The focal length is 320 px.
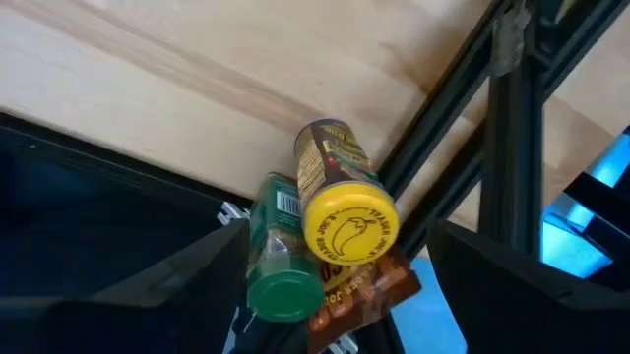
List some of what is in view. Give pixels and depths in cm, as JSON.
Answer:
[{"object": "green-capped jar", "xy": [280, 267], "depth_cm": 17.6}, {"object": "brown-orange packet", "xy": [366, 288], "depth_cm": 19.0}, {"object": "yellow-capped jar", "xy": [346, 221], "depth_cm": 16.3}]

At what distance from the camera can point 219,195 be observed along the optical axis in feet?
0.889

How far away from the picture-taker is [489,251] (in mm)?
82

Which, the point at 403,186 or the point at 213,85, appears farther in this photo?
the point at 403,186

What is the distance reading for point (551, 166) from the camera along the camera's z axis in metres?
0.293

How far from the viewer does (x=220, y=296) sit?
7.9cm

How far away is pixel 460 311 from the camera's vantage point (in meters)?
0.094

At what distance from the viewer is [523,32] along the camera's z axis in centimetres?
17.5

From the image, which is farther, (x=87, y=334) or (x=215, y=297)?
(x=215, y=297)

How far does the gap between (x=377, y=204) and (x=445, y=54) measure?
0.455 feet

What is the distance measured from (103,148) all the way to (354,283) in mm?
217

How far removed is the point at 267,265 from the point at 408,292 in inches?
3.11

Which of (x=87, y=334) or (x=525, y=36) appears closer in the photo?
(x=87, y=334)

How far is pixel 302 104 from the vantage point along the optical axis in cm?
24.2

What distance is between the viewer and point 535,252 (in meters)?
0.142

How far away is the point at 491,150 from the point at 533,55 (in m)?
0.055

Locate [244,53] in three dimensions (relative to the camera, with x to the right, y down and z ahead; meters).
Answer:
(-0.048, -0.085, 0.220)

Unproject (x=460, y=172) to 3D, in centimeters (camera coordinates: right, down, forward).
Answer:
(12.1, -0.3, 26.6)
